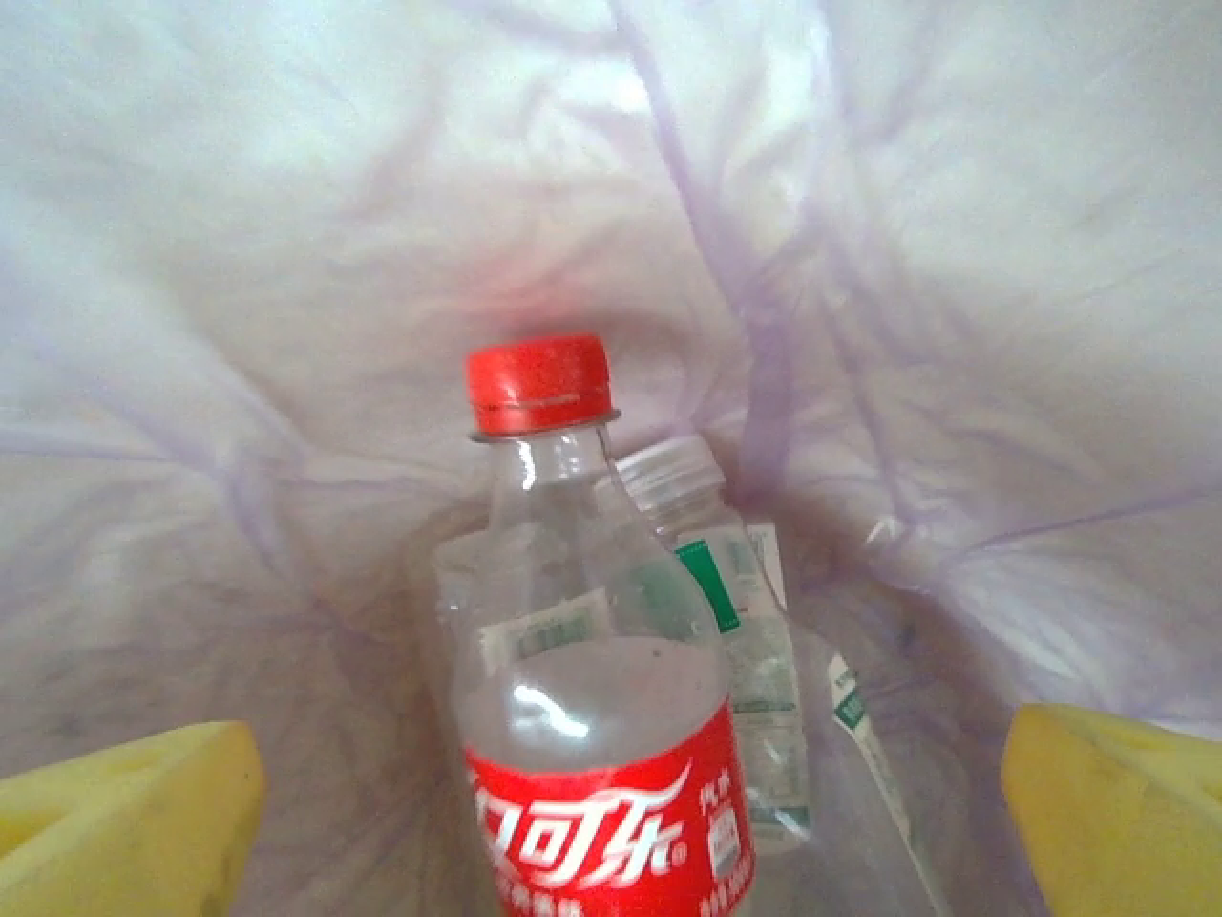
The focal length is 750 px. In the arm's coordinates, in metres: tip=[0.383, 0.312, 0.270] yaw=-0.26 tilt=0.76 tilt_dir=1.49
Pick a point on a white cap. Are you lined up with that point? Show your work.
White cap: pixel (673, 469)
Spot straight below the gripper: (681, 730)
Offset right in the picture ≈ -0.007 m
Offset up in the picture ≈ 0.076 m
Picture right, in the arm's axes = (cos(yaw), sin(yaw)) = (cos(-0.26), sin(-0.26)) = (0.966, -0.257)
Picture up, in the arm's axes = (-sin(yaw), cos(yaw)) = (0.257, 0.966)
Move = offset right * picture right + offset up * picture up = -0.007 * (0.966, -0.257) + 0.076 * (0.257, 0.966) = (0.013, 0.075) m
New position = tip + move = (0.383, 0.312) + (0.013, 0.075) = (0.396, 0.387) m
Length of the move = sqrt(0.013^2 + 0.075^2) = 0.076 m
Lined up (within 0.02 m)? 0.076 >= 0.02, so no
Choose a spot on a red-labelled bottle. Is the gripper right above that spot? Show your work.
Red-labelled bottle: pixel (592, 669)
Spot straight below the gripper: (681, 730)
Offset right in the picture ≈ -0.018 m
Offset up in the picture ≈ 0.013 m
Picture right, in the arm's axes = (cos(yaw), sin(yaw)) = (cos(-0.26), sin(-0.26)) = (0.966, -0.257)
Picture up, in the arm's axes = (-sin(yaw), cos(yaw)) = (0.257, 0.966)
Move = offset right * picture right + offset up * picture up = -0.018 * (0.966, -0.257) + 0.013 * (0.257, 0.966) = (-0.014, 0.017) m
New position = tip + move = (0.383, 0.312) + (-0.014, 0.017) = (0.369, 0.329) m
Length of the move = sqrt((-0.014)^2 + 0.017^2) = 0.022 m
Lined up (within 0.02 m)? 0.022 >= 0.02, so no
